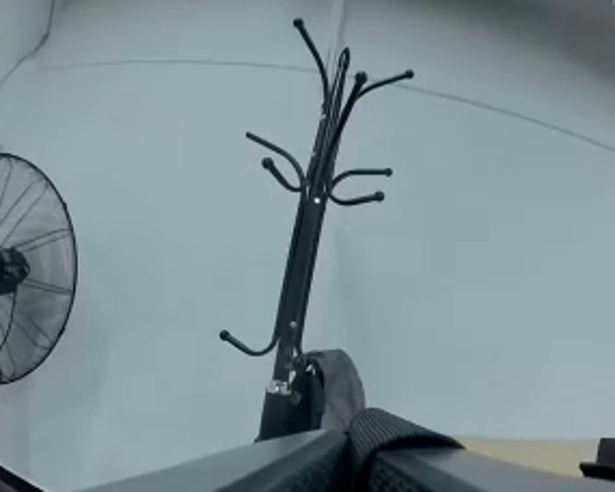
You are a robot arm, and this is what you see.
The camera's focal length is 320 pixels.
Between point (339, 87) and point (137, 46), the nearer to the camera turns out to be point (339, 87).
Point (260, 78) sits 1.42 m from the camera.
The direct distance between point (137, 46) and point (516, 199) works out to 2.01 m.
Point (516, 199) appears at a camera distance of 1.24 m.
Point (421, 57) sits 1.40 m from the camera.
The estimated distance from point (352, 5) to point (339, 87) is 1.16 m.
